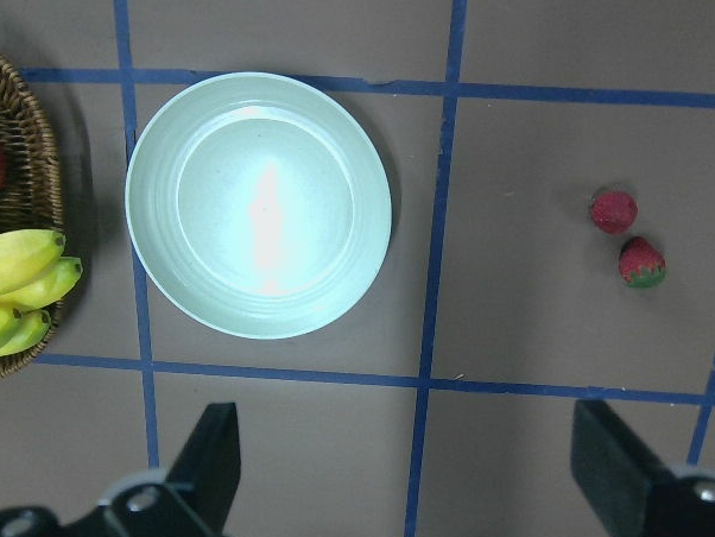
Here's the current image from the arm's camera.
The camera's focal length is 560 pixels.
From the jaws, the plate at x=258, y=207 is off to the left as seen in the photo.
As viewed by the camera, the gripper fingers sit, relative to the red berry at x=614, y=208, on the left.
